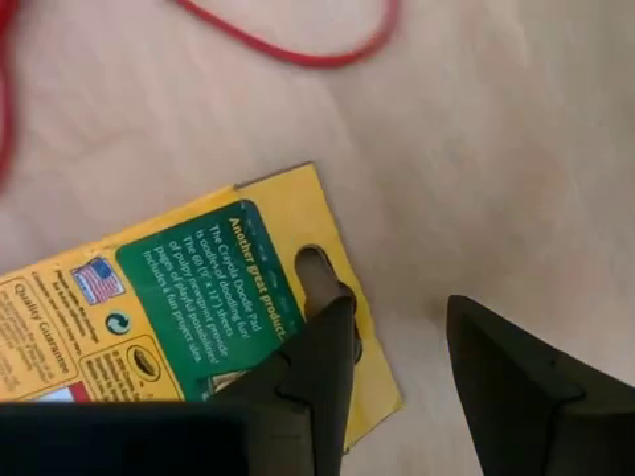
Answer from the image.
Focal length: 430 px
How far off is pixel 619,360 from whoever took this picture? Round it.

11 centimetres

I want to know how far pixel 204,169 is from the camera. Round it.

11 centimetres

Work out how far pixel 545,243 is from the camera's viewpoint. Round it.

11 centimetres

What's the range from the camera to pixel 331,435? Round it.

7 centimetres

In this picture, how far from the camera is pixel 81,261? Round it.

11 centimetres

